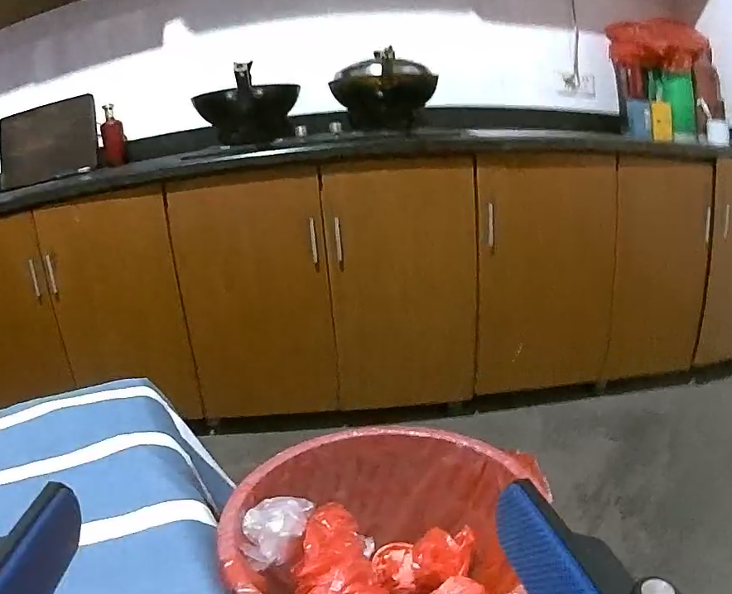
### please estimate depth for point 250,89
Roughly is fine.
approximately 1.2 metres

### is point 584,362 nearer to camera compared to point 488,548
no

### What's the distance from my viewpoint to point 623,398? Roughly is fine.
approximately 1.4 metres

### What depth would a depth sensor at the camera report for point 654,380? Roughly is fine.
approximately 1.5 metres

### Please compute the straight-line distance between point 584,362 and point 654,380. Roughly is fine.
approximately 0.4 metres

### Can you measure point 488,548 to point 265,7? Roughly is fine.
approximately 1.7 metres

